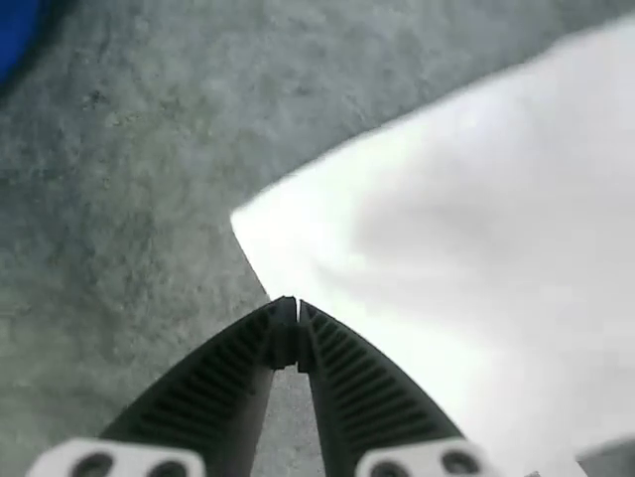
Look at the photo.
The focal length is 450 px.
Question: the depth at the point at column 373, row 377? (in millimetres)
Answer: 99

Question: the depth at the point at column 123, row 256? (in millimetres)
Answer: 184

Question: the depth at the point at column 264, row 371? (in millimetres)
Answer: 107

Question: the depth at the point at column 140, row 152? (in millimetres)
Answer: 177

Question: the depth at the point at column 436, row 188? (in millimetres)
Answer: 175

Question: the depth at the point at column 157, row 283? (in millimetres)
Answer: 186

